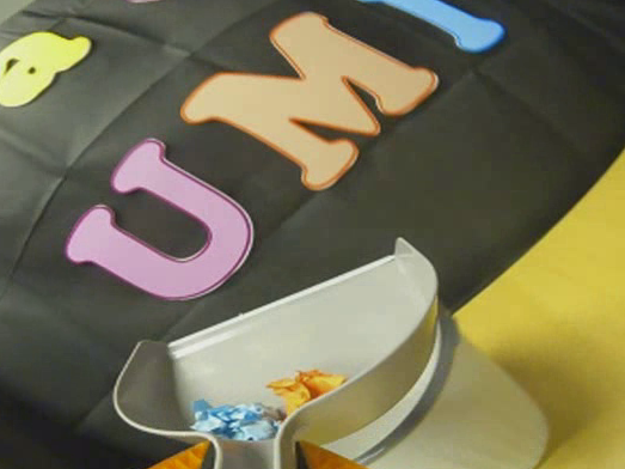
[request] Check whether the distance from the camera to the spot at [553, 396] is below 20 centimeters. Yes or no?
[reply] No.
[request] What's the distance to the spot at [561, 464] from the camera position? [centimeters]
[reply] 28.4 centimeters or so.
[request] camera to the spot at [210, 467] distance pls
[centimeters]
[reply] The camera is 9.6 centimeters from the spot at [210, 467].
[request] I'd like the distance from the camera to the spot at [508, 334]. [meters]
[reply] About 0.529 meters.
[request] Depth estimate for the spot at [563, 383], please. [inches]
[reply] 14.7 inches.
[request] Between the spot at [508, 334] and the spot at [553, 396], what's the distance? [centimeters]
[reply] That's roughly 16.8 centimeters.
